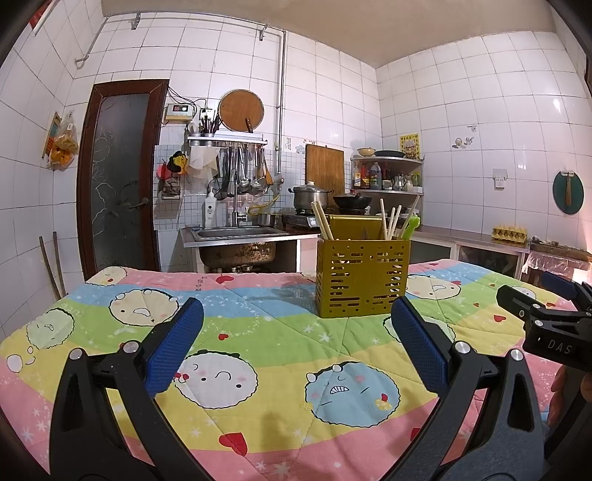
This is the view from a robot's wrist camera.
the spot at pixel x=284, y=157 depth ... 6 feet.
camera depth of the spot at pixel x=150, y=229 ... 4 feet.
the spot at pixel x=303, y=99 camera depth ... 6 feet.
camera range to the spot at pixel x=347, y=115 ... 7 feet.
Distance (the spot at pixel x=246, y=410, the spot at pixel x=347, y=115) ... 8 feet.
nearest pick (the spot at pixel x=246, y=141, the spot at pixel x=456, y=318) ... The spot at pixel x=456, y=318.
